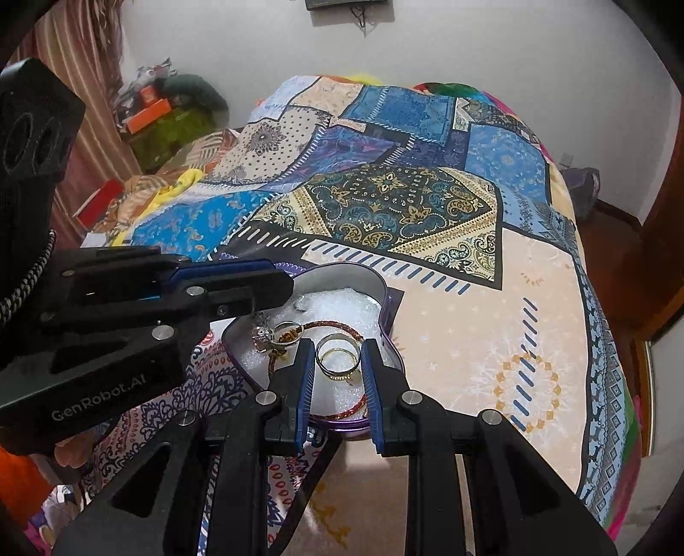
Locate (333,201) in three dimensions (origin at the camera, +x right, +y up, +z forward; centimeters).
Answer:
(0.1, 7.6, 24.1)

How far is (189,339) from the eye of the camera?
73 mm

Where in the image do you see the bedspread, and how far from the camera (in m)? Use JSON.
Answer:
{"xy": [406, 200], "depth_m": 0.233}

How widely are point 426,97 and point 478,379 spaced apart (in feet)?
2.251

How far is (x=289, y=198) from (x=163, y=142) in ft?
4.916

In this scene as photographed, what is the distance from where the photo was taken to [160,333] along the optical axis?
2.56 inches

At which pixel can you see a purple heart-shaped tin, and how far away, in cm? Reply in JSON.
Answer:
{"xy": [387, 299], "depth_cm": 14.9}

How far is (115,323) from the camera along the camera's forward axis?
2.36 inches

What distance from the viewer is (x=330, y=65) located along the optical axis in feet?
3.408

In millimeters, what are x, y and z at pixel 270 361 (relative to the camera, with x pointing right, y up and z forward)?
(-34, -43, 136)

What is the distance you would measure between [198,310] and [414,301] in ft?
0.466

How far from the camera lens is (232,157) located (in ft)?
1.737

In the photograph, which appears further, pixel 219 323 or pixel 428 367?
pixel 219 323

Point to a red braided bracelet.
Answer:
[342,326]

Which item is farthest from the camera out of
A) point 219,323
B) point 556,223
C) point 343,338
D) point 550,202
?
point 550,202

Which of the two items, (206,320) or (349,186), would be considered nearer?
(206,320)

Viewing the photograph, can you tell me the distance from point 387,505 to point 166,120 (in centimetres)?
174.4

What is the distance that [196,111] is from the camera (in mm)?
1241

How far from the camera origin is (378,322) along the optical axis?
152 millimetres

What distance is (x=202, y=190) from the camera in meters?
0.483

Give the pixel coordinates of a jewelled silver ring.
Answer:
(263, 334)
